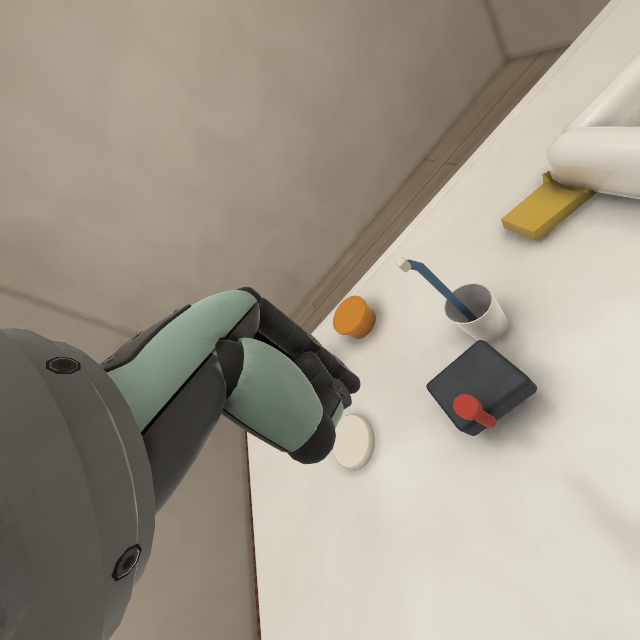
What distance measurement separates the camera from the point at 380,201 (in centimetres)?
222.3

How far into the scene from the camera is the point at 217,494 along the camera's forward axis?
176.7 cm

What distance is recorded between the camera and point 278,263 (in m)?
2.283

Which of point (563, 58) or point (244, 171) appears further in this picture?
point (244, 171)

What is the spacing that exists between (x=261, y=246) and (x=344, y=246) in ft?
2.382

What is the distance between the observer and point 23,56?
4.284ft

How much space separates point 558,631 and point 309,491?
1.352 ft

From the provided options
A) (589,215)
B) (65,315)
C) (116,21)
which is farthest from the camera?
(65,315)

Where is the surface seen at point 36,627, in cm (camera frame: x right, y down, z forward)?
(-2.8, 3.1, 2.6)

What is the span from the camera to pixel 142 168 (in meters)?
1.673

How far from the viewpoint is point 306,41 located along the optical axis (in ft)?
5.098

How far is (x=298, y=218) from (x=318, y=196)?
0.741 ft

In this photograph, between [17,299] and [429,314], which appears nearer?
[429,314]

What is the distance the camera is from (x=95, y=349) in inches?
76.98

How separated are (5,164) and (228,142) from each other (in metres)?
1.232

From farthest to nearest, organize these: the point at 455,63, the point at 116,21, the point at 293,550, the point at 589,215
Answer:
the point at 455,63
the point at 116,21
the point at 293,550
the point at 589,215

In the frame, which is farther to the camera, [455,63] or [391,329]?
[455,63]

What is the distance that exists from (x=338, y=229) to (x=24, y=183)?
6.629ft

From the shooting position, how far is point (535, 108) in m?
0.573

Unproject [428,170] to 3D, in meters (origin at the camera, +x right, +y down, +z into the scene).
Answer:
(0.824, -1.135, 2.017)

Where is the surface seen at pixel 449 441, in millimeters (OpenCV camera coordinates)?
(206, 193, 422)

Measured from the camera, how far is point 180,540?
1.458 metres

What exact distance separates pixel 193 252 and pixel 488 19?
8.341 feet
